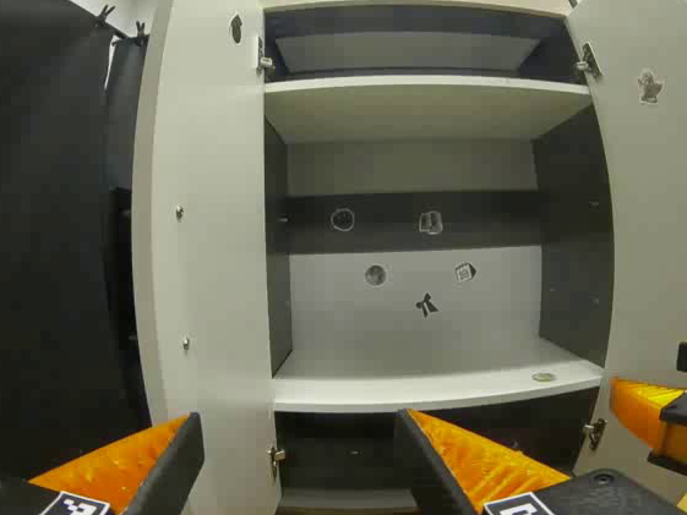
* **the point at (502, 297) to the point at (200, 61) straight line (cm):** 65.4
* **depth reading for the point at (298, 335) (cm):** 68.2
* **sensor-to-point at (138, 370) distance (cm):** 88.1
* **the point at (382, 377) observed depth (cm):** 51.2
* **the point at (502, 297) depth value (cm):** 68.9
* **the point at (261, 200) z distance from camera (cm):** 41.7
